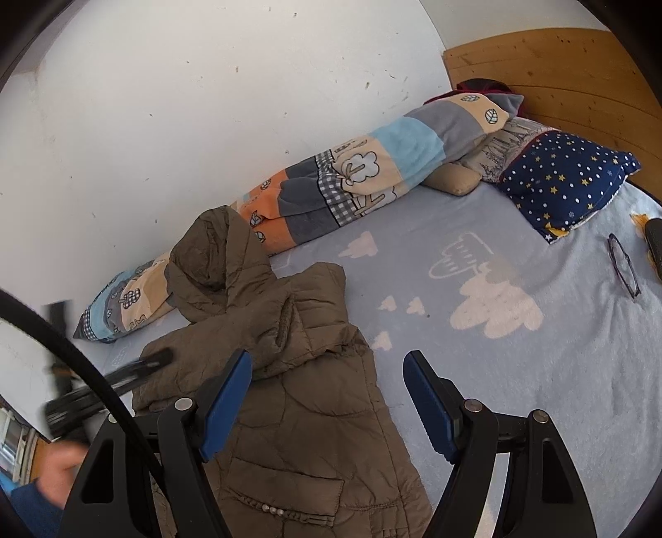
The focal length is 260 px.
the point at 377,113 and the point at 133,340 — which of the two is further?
the point at 377,113

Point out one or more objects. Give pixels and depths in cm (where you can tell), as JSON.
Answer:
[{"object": "long patchwork bolster pillow", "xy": [364, 181], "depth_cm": 53.5}, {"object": "light-blue cloud-print bed sheet", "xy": [517, 372], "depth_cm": 20.0}, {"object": "navy star-print pillow", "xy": [567, 181]}]

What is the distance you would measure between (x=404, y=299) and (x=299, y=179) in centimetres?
43.9

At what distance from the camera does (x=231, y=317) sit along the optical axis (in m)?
0.39

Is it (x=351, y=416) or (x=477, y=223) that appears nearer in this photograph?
(x=351, y=416)

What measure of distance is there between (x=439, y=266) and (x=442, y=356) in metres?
0.16

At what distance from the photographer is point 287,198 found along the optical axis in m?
0.61

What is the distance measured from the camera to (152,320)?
0.74m

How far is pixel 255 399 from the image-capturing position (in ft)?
0.94

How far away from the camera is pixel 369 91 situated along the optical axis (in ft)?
2.58

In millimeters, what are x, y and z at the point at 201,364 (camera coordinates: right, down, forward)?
(-187, 117, 336)

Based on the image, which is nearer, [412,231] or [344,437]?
[344,437]

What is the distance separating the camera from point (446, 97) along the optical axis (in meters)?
0.49

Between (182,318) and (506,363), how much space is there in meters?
0.75

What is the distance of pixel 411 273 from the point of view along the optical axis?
39.3 centimetres

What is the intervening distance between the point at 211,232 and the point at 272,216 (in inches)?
6.33

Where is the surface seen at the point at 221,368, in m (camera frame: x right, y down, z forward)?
(-0.144, 0.113, 0.316)

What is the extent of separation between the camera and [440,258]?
387 mm
